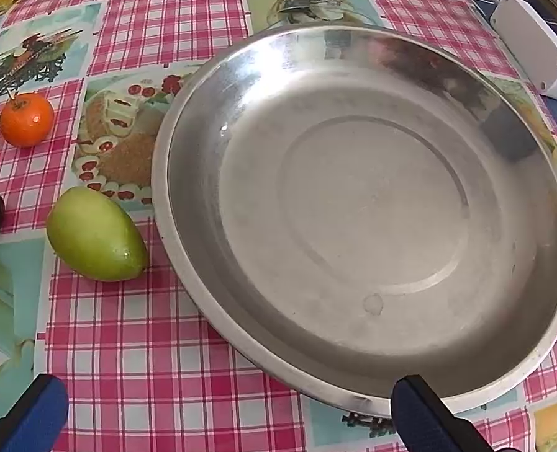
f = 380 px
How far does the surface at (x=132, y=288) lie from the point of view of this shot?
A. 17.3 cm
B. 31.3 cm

A.

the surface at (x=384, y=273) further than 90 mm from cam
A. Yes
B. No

A.

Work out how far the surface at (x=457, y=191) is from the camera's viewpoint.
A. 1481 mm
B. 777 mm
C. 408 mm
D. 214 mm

D.

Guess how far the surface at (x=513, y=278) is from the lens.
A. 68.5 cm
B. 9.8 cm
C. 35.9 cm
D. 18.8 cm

D.

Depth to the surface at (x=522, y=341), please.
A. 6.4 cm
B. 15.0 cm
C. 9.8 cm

B.

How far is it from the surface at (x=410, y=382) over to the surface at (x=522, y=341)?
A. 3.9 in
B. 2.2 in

A.

